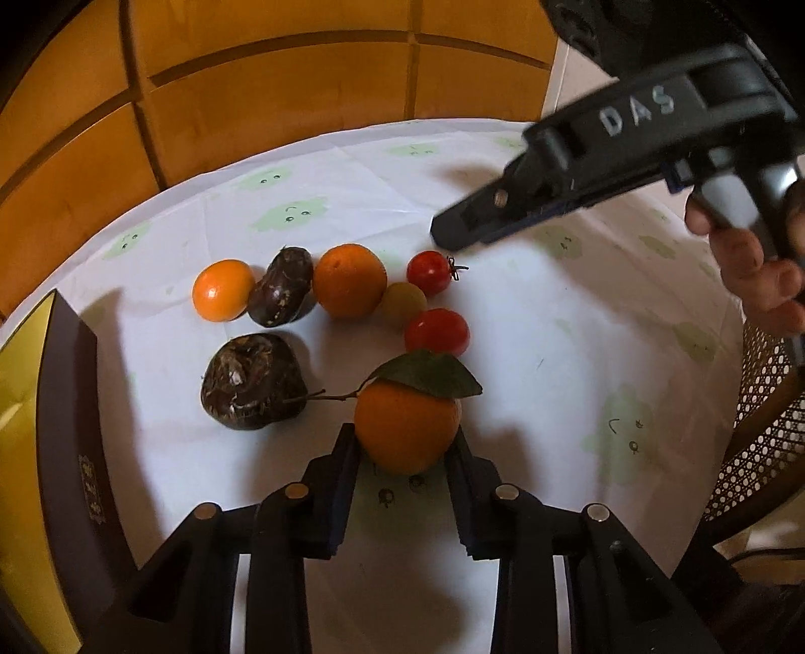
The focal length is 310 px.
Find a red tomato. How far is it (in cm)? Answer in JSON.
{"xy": [436, 332], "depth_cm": 14.1}
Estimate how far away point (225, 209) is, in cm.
23.5
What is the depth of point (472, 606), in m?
0.089
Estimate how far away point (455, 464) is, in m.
0.093
